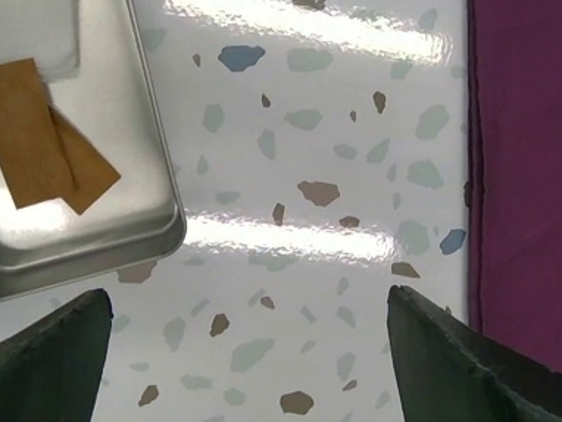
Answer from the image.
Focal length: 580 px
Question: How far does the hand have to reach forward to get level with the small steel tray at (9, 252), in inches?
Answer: 2.6 inches.

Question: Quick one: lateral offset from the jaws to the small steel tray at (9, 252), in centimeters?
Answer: Left by 10.6 centimeters.

